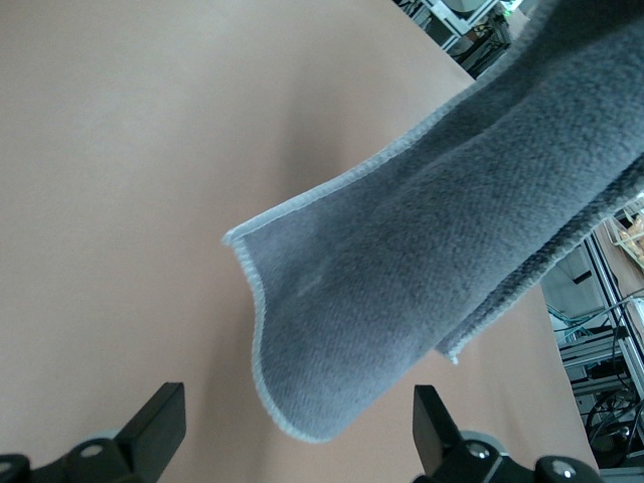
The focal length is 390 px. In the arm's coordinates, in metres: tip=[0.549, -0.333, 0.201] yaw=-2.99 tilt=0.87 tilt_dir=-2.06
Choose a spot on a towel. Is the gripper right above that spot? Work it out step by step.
Towel: pixel (383, 267)
Going straight down, the gripper lands at: (285, 398)
Offset right in the image ≈ 0.017 m
Offset up in the image ≈ 0.048 m
Image right, in the arm's axes = (cos(yaw), sin(yaw)) = (cos(-2.99), sin(-2.99)) = (-0.989, -0.151)
Image up, in the arm's axes = (-sin(yaw), cos(yaw)) = (0.151, -0.989)
Move = offset right × image right + offset up × image up = 0.017 × (-0.989, -0.151) + 0.048 × (0.151, -0.989) = (-0.010, -0.050) m
Goal = tip + move = (0.549, -0.333) + (-0.010, -0.050) = (0.539, -0.383) m
Length of the move = √((-0.010)² + (-0.050)²) = 0.051 m
Lined up (within 0.02 m)? 0.051 ≥ 0.02, so no
